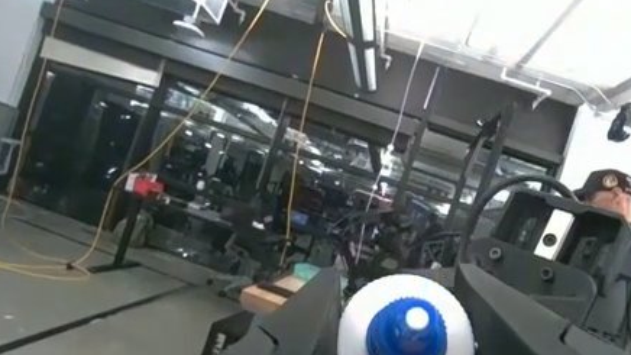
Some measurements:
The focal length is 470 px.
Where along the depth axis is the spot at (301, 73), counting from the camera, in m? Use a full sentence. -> Along the camera's viewing axis, the spot at (301, 73) is 5.10 m out.
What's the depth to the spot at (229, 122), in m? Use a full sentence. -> The distance from the camera to the spot at (229, 122) is 5.18 m.
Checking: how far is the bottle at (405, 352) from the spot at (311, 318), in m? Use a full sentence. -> Taking depth into account, the bottle at (405, 352) and the spot at (311, 318) are 0.02 m apart.
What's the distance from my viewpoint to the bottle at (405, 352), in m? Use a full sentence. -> From the viewpoint of this photo, the bottle at (405, 352) is 0.08 m away.
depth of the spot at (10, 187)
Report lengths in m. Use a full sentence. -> From the lens, the spot at (10, 187) is about 5.43 m away.
